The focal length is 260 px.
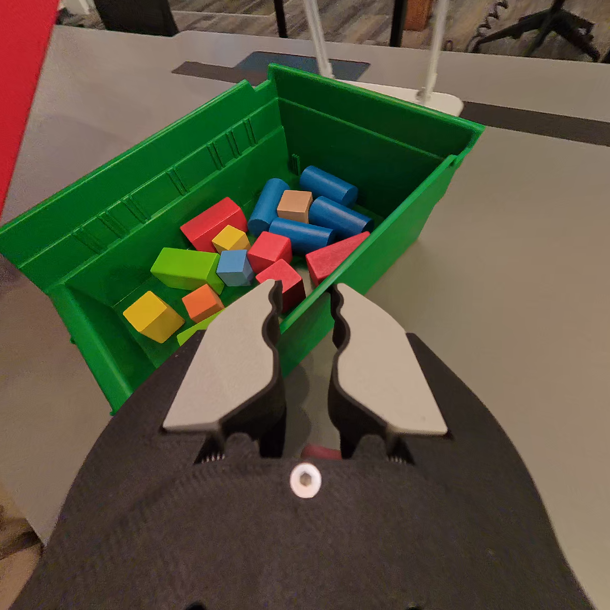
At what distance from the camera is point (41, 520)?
0.604ft

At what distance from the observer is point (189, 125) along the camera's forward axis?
0.218 m

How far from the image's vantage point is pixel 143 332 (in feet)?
0.663

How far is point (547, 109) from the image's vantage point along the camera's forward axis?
32.2 cm

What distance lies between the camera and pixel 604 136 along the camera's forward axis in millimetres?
288

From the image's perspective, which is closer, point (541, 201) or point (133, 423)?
point (133, 423)

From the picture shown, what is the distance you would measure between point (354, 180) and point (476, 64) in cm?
34.8

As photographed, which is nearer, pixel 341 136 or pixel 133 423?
pixel 133 423

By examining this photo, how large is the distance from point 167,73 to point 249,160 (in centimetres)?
46.7

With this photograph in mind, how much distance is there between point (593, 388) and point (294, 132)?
1.095 feet

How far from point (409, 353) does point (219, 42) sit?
79.2 cm

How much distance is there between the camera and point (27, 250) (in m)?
0.185

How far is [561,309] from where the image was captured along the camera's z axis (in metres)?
0.207

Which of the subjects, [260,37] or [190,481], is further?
[260,37]

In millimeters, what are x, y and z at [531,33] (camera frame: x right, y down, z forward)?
(1540, -1851, 1743)

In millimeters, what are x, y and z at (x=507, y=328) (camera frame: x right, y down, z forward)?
(163, 19, 206)

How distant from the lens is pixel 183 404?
6.7 cm
